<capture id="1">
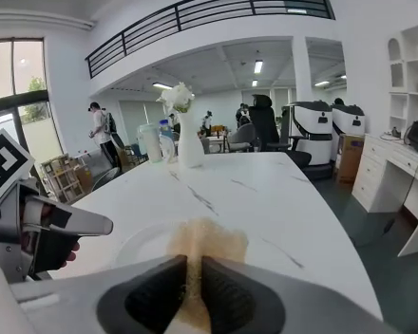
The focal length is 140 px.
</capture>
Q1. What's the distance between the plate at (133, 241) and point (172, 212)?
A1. 10.2 cm

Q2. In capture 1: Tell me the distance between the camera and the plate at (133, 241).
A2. 19.6 cm

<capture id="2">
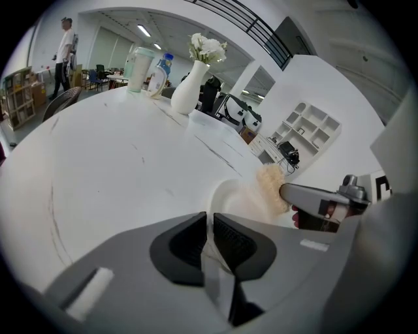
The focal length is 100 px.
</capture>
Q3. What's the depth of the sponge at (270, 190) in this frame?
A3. 14.4 cm

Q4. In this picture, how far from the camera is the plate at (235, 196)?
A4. 17.2 cm

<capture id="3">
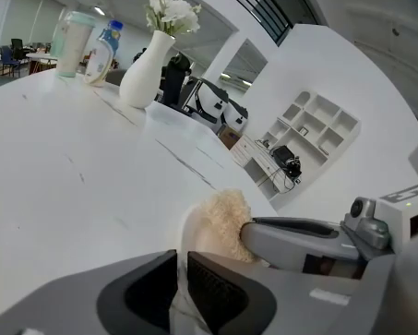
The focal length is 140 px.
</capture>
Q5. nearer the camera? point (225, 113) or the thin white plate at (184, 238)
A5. the thin white plate at (184, 238)

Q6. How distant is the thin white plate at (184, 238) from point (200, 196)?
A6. 8.9 cm

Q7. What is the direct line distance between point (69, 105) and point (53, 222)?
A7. 23.8 cm

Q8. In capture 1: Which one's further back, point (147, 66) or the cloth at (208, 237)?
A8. point (147, 66)

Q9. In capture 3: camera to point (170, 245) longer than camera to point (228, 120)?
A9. no

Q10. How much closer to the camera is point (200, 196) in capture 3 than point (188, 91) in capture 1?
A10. 24.4 cm

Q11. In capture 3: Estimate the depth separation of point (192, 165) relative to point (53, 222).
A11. 21.5 cm

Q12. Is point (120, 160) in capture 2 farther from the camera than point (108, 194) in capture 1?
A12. no

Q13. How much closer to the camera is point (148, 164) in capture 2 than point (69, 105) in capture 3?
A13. 3.5 cm

